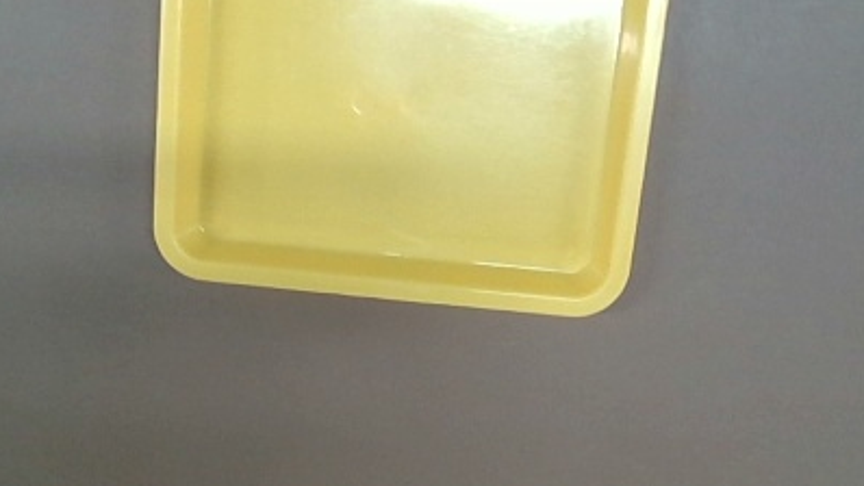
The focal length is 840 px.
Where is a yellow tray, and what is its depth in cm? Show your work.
Position in the image: (409, 92)
Opposite edges: (160, 78), (648, 126)
Apparent size = √((648 − 160)² + (126 − 78)²) = 490 px
Physical size ≈ 32.9 cm
Depth = focal length × physical size / apparent size = 840 × 32.9 / 490 = 56.4 cm
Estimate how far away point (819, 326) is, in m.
0.609
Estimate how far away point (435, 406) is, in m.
0.630
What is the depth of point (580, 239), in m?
0.605
